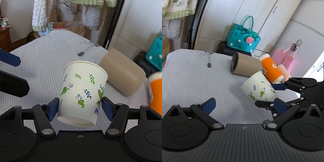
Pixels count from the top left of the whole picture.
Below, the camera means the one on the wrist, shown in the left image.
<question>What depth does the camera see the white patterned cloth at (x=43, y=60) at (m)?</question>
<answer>Somewhere near 0.290 m.</answer>
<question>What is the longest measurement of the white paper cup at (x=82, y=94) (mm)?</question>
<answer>My estimate is 85 mm.</answer>
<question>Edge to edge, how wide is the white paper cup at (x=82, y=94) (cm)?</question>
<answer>5.1 cm or so.</answer>
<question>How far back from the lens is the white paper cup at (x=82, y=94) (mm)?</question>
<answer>Maybe 124 mm.</answer>
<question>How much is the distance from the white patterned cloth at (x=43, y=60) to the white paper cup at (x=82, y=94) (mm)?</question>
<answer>roughly 205 mm</answer>
